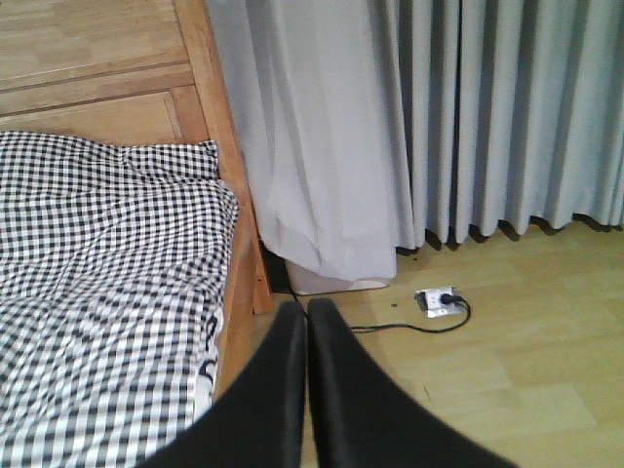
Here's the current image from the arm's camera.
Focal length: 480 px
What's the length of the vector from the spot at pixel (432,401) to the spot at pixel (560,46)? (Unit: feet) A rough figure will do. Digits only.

3

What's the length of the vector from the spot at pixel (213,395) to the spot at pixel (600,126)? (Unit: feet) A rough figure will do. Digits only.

5

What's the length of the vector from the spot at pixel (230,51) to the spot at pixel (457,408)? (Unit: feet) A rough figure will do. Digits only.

3

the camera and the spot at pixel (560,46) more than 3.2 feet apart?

Yes.

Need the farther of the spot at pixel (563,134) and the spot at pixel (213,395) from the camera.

spot at pixel (563,134)

